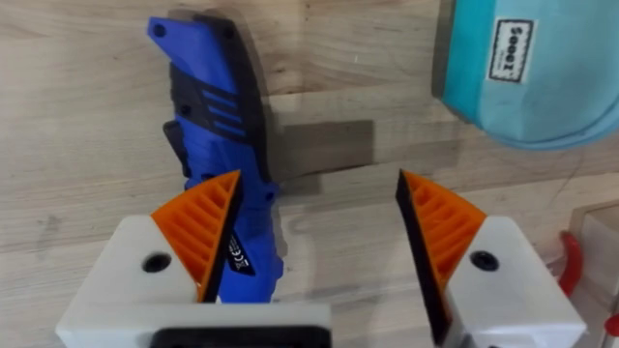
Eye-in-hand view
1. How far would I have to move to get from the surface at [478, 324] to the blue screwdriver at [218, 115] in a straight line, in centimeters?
14.9
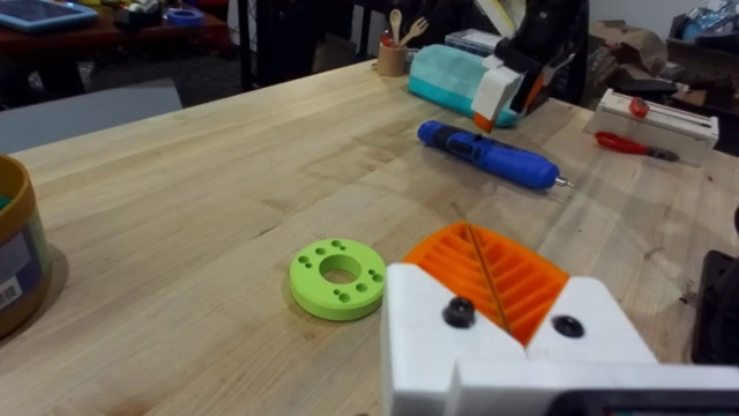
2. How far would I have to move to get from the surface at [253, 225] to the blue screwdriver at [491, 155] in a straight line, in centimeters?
31.5
